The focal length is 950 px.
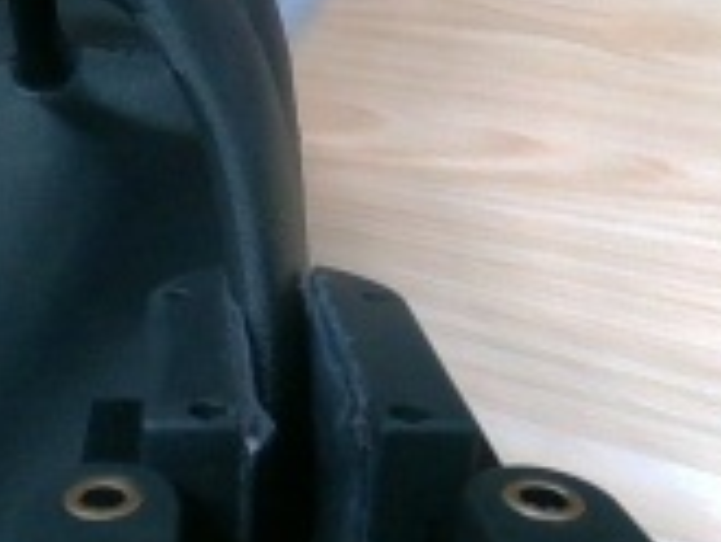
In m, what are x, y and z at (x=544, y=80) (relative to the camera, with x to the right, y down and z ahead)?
(0.055, -0.059, 0.317)

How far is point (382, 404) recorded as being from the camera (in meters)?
0.081

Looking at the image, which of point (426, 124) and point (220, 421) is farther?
point (426, 124)

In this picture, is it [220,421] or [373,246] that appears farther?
[373,246]

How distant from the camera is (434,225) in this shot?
279mm

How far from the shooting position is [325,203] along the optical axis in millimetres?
284

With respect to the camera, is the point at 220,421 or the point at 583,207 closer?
the point at 220,421

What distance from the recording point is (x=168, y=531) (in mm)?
67

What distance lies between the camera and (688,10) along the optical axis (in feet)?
1.108

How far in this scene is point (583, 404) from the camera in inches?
9.53

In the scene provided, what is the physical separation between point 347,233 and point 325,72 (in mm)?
72

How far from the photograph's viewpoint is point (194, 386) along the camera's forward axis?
0.083 m

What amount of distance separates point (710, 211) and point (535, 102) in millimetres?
62

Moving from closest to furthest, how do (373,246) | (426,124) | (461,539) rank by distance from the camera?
(461,539) < (373,246) < (426,124)

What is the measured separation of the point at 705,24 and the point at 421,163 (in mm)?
109

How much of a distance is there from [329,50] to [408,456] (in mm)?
266

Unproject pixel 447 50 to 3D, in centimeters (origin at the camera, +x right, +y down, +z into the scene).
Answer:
(2.7, -7.2, 32.8)

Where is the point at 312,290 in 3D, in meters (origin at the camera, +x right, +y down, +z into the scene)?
(-0.006, 0.002, 0.114)

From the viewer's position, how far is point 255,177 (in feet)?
0.398

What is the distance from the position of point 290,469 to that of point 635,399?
16.2cm

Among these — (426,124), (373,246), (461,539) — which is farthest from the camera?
(426,124)

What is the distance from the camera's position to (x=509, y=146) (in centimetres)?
29.9

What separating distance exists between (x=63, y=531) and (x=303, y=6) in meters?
0.291
